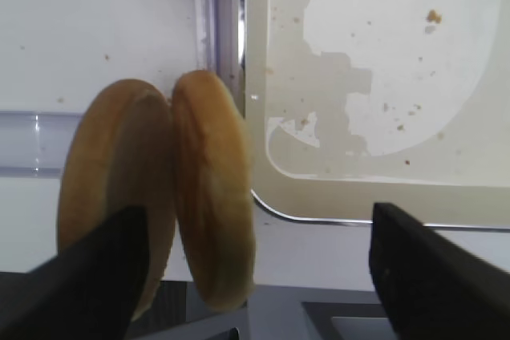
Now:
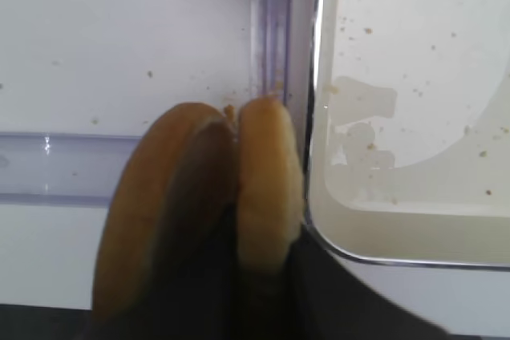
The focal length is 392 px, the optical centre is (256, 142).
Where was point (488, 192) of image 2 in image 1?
[407, 162]
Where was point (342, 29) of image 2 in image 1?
[274, 18]
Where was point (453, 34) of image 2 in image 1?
[368, 22]
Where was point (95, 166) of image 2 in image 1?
[63, 141]
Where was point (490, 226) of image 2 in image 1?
[409, 191]
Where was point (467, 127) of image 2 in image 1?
[385, 103]
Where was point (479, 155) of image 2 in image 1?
[397, 128]
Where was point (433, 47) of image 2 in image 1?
[352, 34]
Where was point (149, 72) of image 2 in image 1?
[106, 55]
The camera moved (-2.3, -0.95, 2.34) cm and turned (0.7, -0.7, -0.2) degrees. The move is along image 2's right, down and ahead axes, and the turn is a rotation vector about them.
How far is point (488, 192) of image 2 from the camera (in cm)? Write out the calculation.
Match in image 1: (407, 162)
Lens distortion: small
Without the rotation = (407, 162) rotated by (-0.7, 0.7, 0.2) degrees = (413, 167)
Disparity in x = 413 - 488 = -75 px
Pixels from centre = 413 - 256 = 157 px
Depth = (focal length * move right - pixels from centre * move ahead) / disparity = (392 * (-2.3) - 157 * 2.34) / (-75) = (-901.6 - 367.38) / (-75) = -1268.98 / (-75) = 16.9 cm
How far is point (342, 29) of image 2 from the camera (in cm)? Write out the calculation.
Match in image 1: (274, 18)
Lens distortion: small
Without the rotation = (274, 18) rotated by (-0.7, 0.7, 0.2) degrees = (279, 23)
Disparity in x = 279 - 342 = -63 px
Pixels from centre = 279 - 256 = 23 px
Depth = (focal length * move right - pixels from centre * move ahead) / disparity = (392 * (-2.3) - 23 * 2.34) / (-63) = (-901.6 - 53.82) / (-63) = -955.42 / (-63) = 15.2 cm
